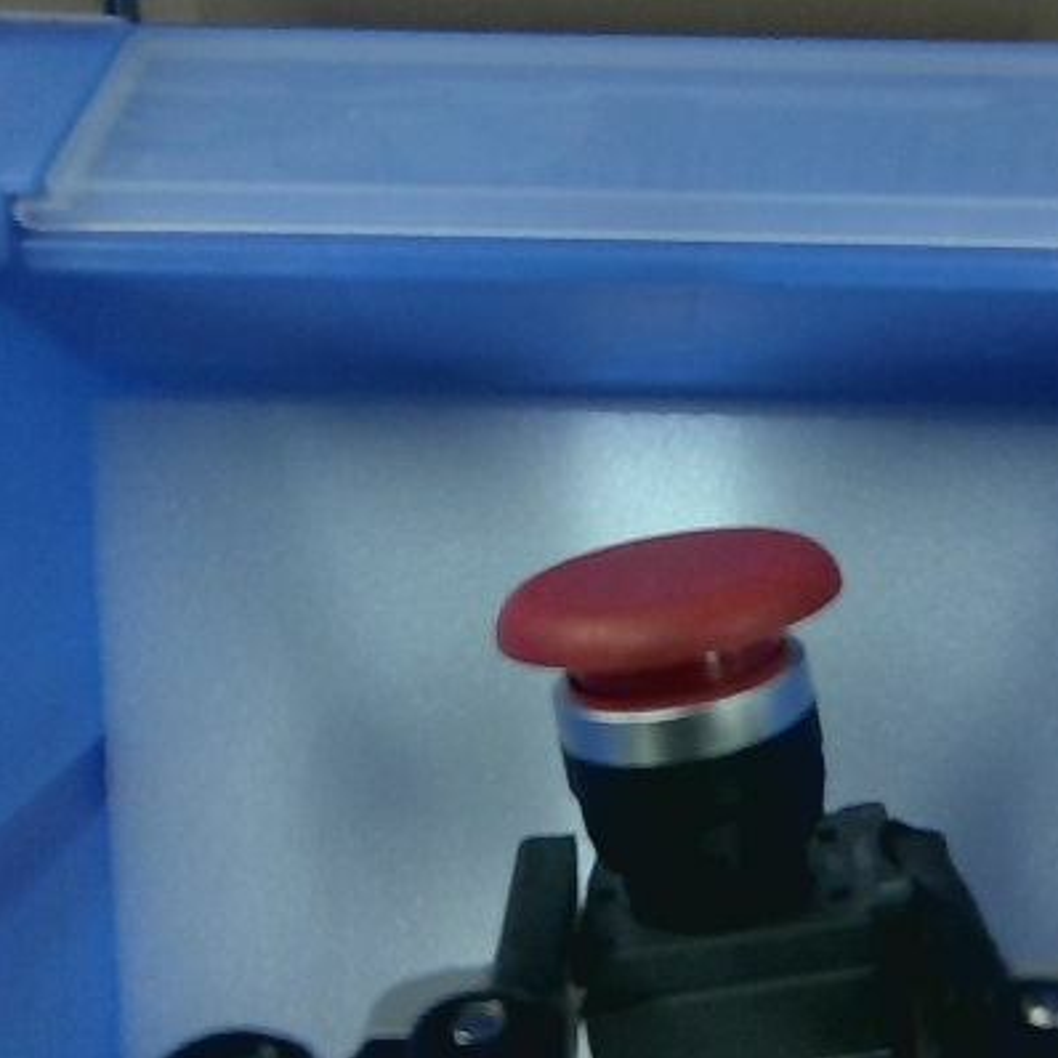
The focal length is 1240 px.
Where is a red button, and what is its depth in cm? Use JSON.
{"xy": [673, 599], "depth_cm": 13.8}
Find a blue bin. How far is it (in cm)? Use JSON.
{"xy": [73, 213], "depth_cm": 14.4}
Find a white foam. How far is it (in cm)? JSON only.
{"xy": [330, 758], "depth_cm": 19.4}
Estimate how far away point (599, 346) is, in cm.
16.9
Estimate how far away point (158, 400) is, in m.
0.19
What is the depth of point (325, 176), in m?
0.15
